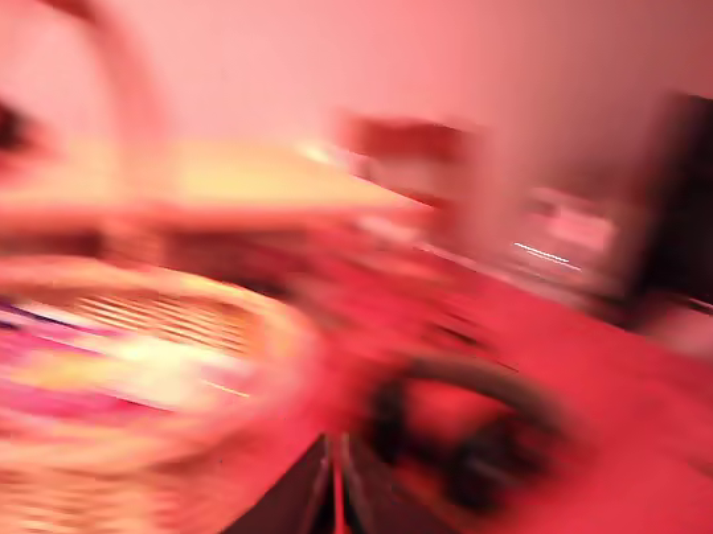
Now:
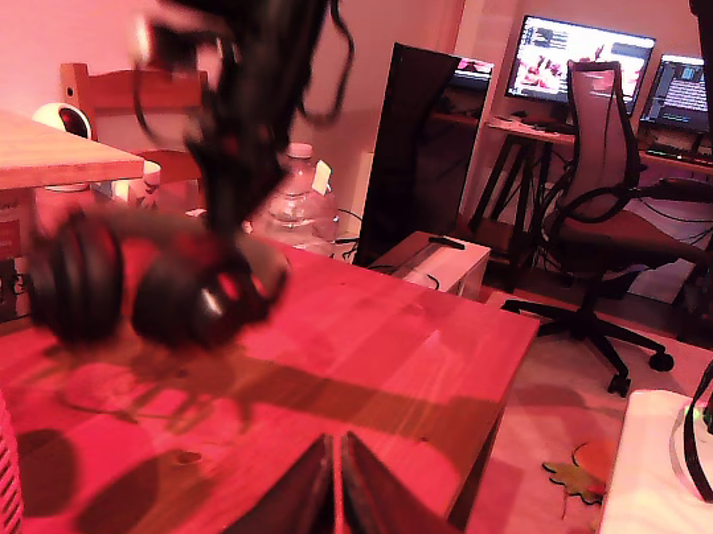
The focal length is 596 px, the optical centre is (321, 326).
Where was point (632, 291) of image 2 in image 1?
out of view
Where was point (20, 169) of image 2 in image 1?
[326, 208]
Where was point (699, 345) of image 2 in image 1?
out of view
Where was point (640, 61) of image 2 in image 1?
out of view
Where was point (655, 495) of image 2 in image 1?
out of view
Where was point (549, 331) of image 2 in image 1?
out of view
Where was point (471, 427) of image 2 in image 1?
out of view
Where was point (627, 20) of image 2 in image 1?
out of view
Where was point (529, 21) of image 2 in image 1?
out of view
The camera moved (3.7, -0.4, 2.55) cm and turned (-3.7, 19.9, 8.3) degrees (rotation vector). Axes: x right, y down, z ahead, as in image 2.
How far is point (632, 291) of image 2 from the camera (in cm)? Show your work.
In image 1: out of view, so can't triangulate
Depth by eye ≈ 285.2 cm
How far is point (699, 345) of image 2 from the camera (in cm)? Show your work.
In image 1: out of view, so can't triangulate
Depth by eye ≈ 245.8 cm
